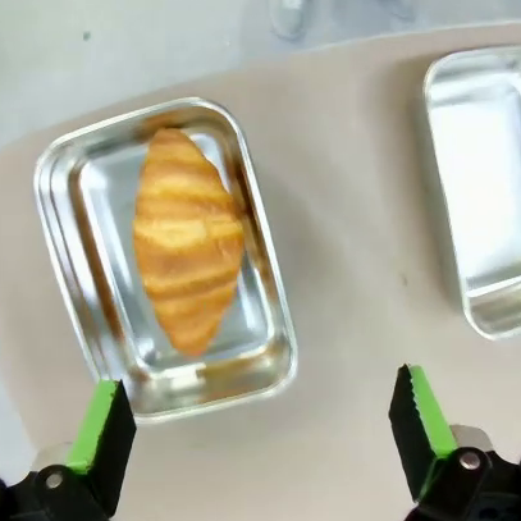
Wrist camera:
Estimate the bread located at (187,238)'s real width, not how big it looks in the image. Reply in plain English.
68 mm or so.

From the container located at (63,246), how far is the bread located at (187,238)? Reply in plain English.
About 79 mm, straight-line.

